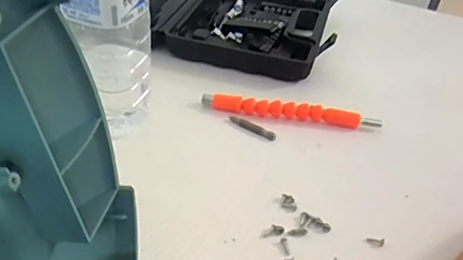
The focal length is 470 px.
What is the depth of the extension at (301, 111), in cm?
45.4
